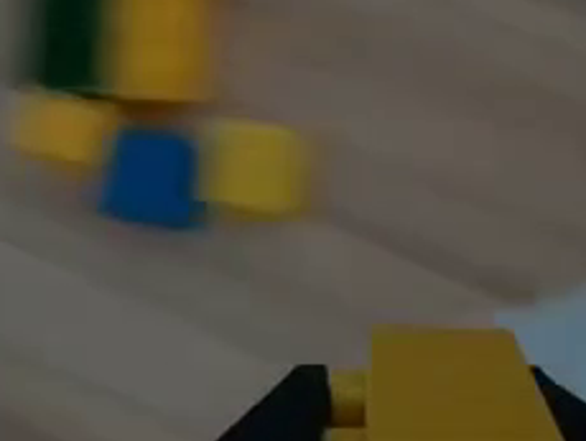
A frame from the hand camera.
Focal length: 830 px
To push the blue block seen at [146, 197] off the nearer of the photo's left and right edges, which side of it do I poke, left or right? Right.
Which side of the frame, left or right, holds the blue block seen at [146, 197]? Left.
